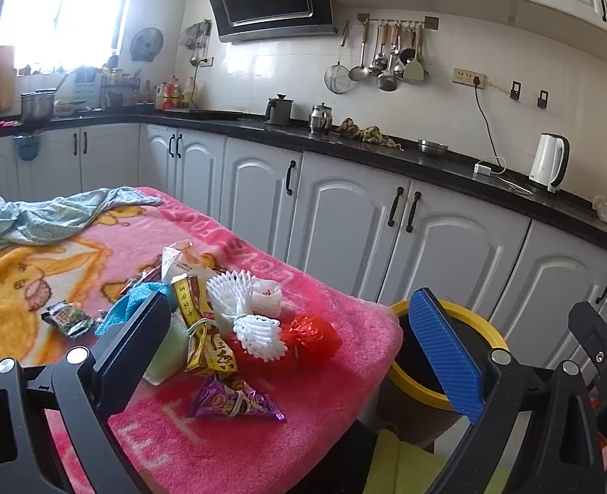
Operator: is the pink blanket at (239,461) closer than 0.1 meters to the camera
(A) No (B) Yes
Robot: (A) No
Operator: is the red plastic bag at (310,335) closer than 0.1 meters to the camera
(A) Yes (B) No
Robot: (B) No
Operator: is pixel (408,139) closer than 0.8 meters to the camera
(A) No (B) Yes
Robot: (A) No
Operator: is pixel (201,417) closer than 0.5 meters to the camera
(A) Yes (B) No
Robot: (A) Yes
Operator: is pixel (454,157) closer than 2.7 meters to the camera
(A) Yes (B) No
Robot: (A) Yes
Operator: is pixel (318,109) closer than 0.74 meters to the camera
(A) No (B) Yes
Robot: (A) No
